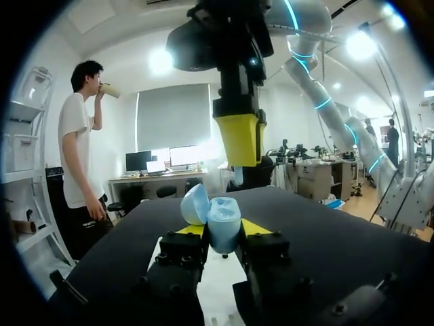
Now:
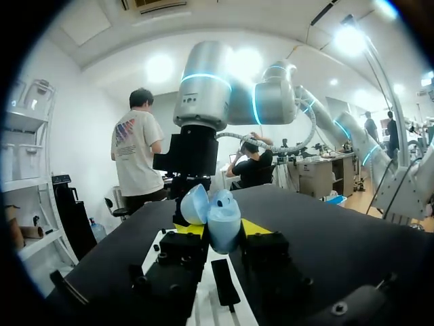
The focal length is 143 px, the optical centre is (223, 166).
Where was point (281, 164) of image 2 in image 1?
[280, 164]
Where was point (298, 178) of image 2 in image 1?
[296, 179]
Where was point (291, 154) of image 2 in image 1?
[291, 155]
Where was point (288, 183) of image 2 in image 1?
[286, 184]
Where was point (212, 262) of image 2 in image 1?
[234, 286]
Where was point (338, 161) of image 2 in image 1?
[338, 165]
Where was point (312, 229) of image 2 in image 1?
[327, 239]
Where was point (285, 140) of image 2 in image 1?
[285, 140]
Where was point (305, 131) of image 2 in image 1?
[305, 132]
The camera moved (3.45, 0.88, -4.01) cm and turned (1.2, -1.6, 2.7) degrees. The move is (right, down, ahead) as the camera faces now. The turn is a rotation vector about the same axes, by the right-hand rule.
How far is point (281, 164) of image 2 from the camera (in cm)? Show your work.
In image 1: (280, 164)
Lens distortion: small
Corrected for the turn = (280, 164) rotated by (-1.2, 1.6, -2.7) degrees = (285, 164)
Shift in x = 285 - 281 = 4 px, too small to triangulate
Depth by eye ≈ 223.6 cm
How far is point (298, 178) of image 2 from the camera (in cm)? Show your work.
In image 1: (296, 179)
Lens distortion: too large to triangulate
Depth by eye ≈ 184.6 cm
